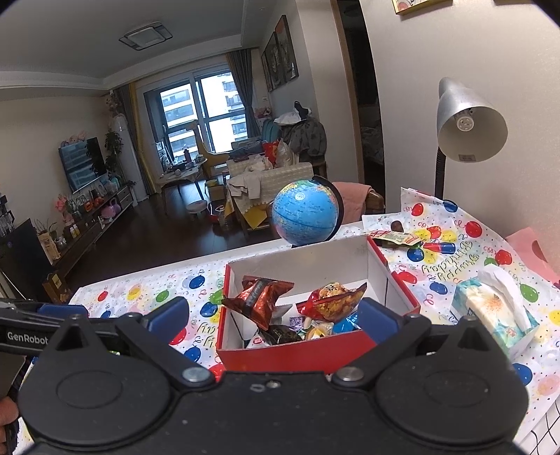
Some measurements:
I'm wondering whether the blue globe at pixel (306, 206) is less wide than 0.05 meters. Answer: No.
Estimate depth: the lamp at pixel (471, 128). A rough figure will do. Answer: About 0.33 meters.
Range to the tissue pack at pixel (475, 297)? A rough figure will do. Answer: About 0.32 meters.
